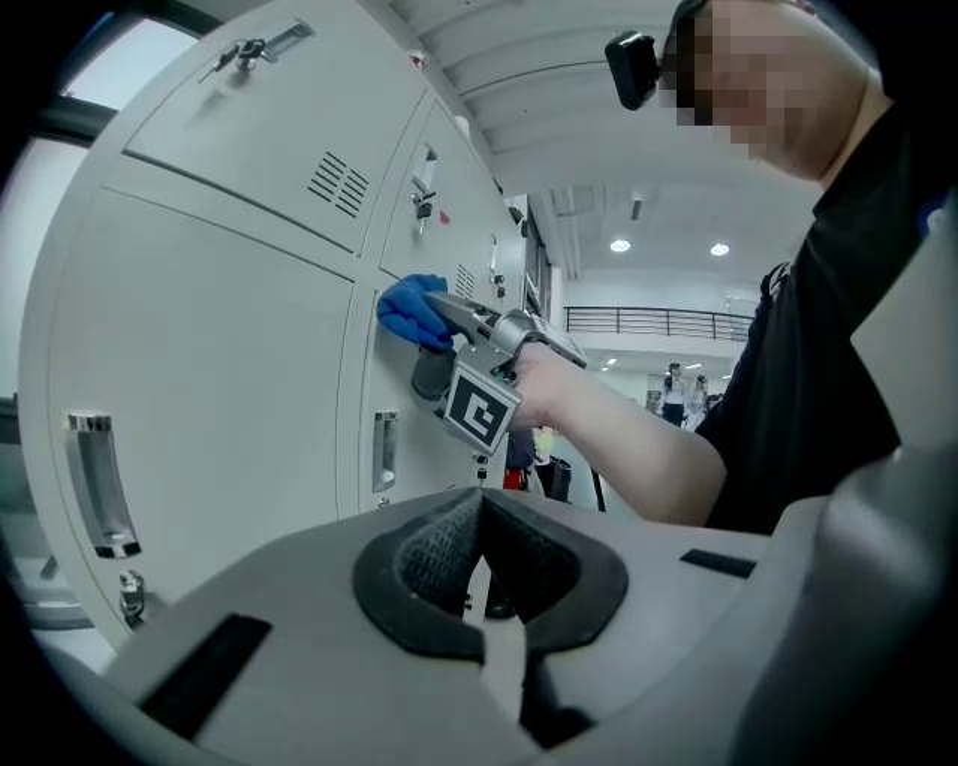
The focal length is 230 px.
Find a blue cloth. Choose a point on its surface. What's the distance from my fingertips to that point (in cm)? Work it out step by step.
Where the fingertips would meet: at (494, 484), depth ~ 11.0 cm
Blue cloth: at (404, 311), depth ~ 21.6 cm
Ahead = object depth - fingertip depth = 21.6 - 11.0 = 10.6 cm
Right of the fingertips ~ -8.3 cm
Down from the fingertips ~ -12.3 cm
Distance = sqrt(ahead**2 + right**2 + down**2) = sqrt(10.6**2 + (-8.3)**2 + (-12.3)**2) = 18.2 cm
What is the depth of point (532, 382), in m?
0.182
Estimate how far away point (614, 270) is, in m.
5.126
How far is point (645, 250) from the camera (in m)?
4.296
